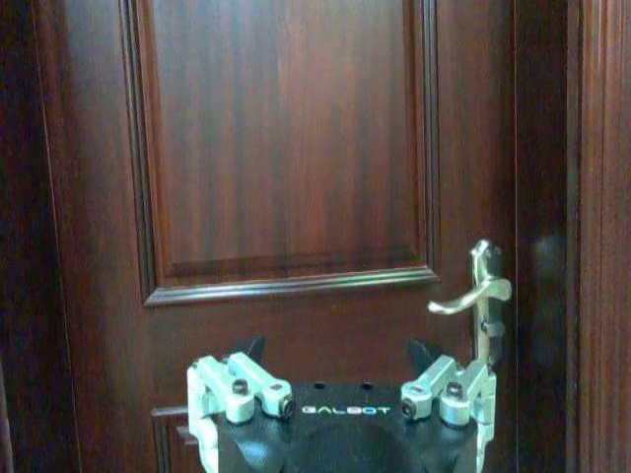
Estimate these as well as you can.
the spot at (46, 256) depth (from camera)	439 millimeters.
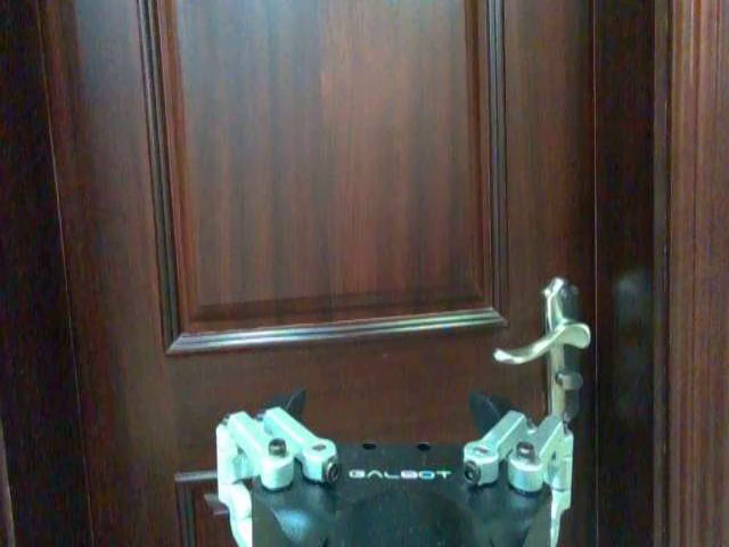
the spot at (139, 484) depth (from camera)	477 millimeters.
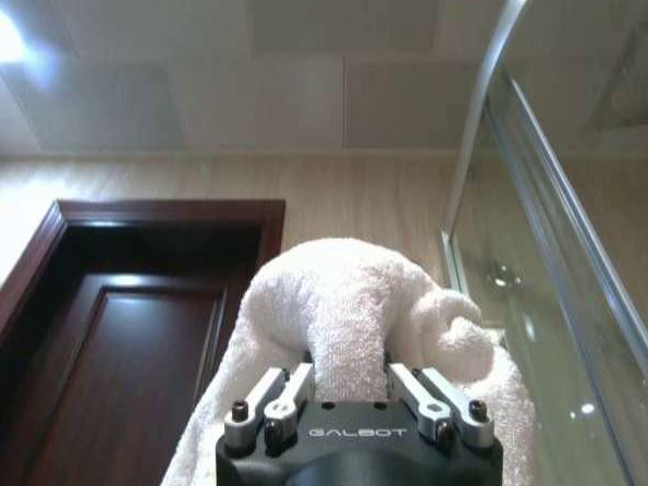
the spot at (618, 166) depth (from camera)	1265 millimeters.
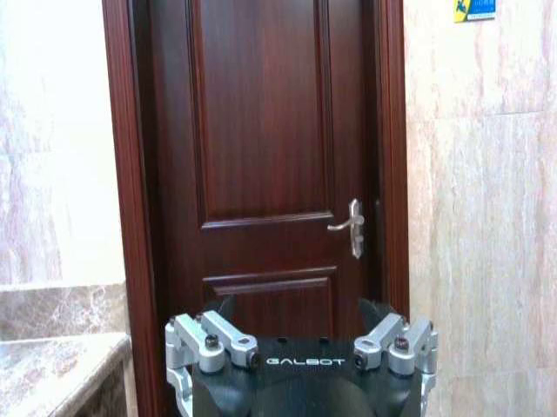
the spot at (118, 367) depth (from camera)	792 millimeters.
